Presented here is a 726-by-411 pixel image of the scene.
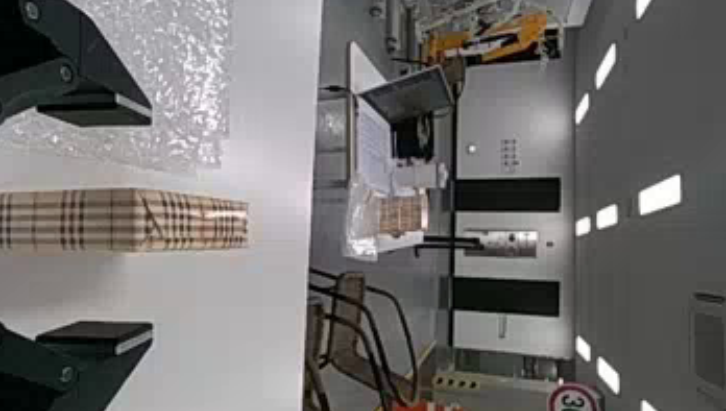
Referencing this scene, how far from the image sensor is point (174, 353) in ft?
1.301

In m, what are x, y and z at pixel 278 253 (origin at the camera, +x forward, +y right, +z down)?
(0.585, -0.110, 0.063)

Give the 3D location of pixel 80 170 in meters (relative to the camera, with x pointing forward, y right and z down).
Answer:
(0.306, -0.196, -0.025)

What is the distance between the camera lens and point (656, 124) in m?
5.165

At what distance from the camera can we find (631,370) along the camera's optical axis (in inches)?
223.30

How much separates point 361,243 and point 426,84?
47.9 cm

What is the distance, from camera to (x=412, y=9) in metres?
5.304

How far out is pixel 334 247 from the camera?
3.147 metres

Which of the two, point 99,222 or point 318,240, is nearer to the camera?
point 99,222

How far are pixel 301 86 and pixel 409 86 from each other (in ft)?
2.253

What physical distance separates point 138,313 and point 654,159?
5.955 metres

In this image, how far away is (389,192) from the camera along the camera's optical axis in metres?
1.600

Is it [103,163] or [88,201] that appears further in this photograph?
[103,163]

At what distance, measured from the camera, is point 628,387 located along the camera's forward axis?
5765 millimetres

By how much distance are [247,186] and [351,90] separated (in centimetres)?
78.0

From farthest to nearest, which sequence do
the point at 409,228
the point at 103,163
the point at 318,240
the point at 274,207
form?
the point at 318,240 → the point at 409,228 → the point at 274,207 → the point at 103,163

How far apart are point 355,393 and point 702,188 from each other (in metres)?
3.480

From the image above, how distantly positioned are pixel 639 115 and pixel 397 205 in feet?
18.268

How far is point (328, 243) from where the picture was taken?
3.042m

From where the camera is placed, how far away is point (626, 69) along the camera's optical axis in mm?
6307

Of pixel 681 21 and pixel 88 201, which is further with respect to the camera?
pixel 681 21

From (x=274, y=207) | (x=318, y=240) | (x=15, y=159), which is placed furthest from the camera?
(x=318, y=240)

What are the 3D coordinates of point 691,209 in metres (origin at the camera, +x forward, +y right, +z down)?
(4.152, 2.943, 0.041)
